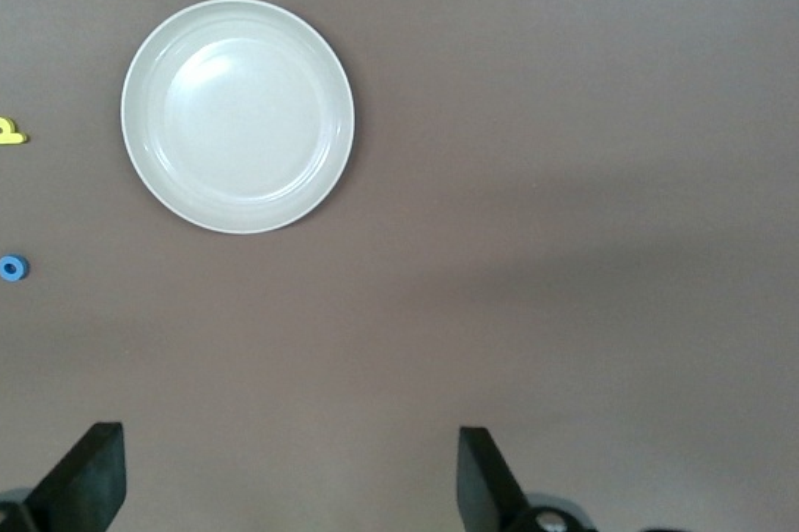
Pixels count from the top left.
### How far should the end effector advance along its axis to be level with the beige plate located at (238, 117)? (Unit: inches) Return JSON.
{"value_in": 14.0}

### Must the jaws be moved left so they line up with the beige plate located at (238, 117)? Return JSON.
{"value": true}

